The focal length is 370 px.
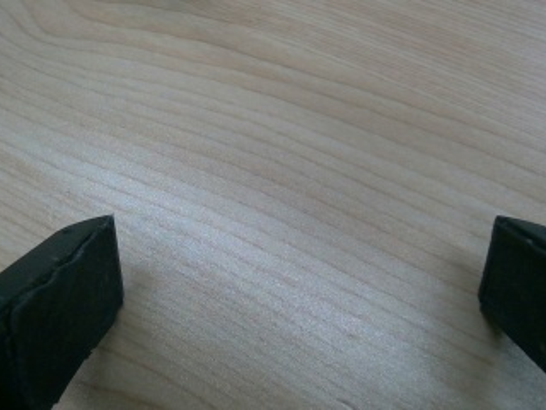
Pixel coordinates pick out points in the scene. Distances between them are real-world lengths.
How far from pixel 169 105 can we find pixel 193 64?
20 millimetres

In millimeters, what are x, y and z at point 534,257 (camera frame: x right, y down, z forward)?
(49, 10, 70)

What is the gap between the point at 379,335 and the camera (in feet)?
0.301

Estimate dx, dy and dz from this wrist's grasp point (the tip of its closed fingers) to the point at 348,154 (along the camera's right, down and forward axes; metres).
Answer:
(0.016, -0.022, 0.003)

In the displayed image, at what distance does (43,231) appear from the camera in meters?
0.104

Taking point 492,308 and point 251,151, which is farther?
point 251,151

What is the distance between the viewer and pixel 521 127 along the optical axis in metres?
0.120

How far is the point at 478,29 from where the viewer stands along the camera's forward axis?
142 mm

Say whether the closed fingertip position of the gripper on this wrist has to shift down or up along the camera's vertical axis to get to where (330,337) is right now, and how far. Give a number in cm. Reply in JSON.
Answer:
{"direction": "down", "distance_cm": 2.6}

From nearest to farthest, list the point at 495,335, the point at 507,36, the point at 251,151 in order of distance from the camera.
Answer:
the point at 495,335 → the point at 251,151 → the point at 507,36

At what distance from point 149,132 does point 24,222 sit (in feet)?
0.147

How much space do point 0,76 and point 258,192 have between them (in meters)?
0.104

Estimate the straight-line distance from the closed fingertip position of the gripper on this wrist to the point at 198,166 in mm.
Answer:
35

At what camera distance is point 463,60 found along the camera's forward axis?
0.440 feet

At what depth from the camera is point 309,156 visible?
0.115 m

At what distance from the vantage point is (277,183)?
0.111 metres

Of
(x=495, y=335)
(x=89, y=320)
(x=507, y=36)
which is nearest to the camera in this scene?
(x=89, y=320)

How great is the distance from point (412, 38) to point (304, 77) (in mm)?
46

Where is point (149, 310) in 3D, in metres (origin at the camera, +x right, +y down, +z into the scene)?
(-0.032, 0.027, 0.094)

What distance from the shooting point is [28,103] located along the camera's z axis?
4.90 inches

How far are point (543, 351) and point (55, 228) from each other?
0.391 ft

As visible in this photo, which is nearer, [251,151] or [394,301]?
[394,301]

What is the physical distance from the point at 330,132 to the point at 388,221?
0.112ft

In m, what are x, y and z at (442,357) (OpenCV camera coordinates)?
(0.041, 0.037, 0.090)

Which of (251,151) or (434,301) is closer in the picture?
(434,301)

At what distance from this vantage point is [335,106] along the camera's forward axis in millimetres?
124

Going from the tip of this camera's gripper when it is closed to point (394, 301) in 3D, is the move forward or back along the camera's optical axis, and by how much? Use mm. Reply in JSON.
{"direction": "back", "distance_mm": 17}
